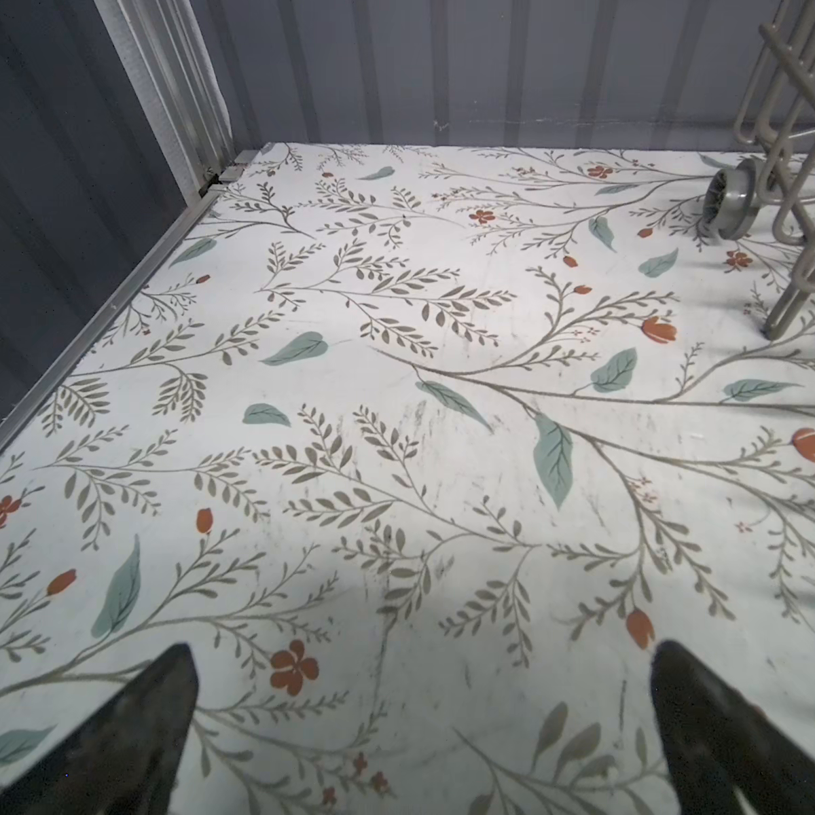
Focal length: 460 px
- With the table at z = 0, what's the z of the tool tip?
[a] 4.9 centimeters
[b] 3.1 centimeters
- a
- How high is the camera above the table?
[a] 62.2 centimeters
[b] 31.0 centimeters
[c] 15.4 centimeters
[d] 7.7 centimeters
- c
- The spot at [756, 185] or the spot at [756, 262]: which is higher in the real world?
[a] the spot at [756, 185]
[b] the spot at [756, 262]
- a
